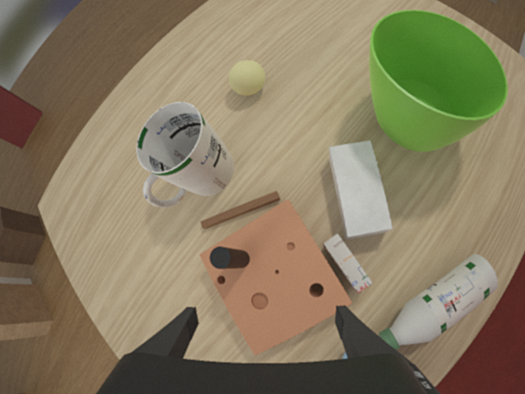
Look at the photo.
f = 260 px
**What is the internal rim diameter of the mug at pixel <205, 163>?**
8.6 cm

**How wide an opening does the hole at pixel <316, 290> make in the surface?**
1.6 cm

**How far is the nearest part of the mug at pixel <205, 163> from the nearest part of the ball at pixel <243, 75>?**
8.2 cm

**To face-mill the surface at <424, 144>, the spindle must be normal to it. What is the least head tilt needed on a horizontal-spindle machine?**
13 degrees

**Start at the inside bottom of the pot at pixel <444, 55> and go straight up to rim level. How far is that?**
12.4 cm

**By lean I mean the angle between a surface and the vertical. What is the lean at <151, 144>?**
0 degrees

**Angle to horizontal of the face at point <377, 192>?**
0 degrees

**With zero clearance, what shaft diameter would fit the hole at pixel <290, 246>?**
1.0 cm

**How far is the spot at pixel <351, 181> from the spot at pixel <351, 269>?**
10.1 cm

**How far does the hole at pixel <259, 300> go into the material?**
0.7 cm

